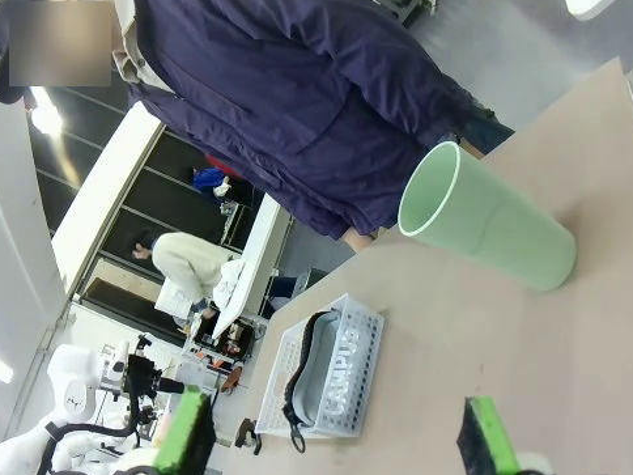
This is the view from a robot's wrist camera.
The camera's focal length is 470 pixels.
In this photo, does point (5, 295) lie less than 8 m from the point the shot was taken from? (Y/N)
Y
Between point (173, 326) and point (577, 28), which is at greater depth?
Point (173, 326)
Between point (128, 278) and point (347, 215), which is further from where the shot was taken?
Point (128, 278)
Need to know the nearer one: point (355, 110) or point (509, 141).
Point (509, 141)
Not the pixel distance, the real one: how far is point (347, 215) from point (577, 28)?
About 1.77 m
